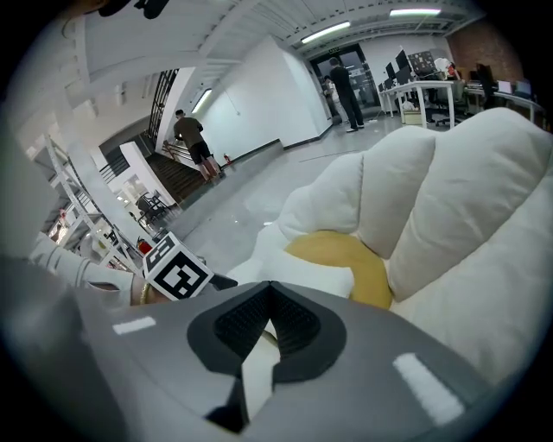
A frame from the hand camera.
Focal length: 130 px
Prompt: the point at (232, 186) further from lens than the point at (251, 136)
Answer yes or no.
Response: No

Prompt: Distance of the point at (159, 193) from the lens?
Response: ~3.18 metres

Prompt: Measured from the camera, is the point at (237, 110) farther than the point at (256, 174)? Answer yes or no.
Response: Yes

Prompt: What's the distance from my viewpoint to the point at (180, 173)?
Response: ~3.72 metres

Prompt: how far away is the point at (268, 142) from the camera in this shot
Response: ~3.44 metres

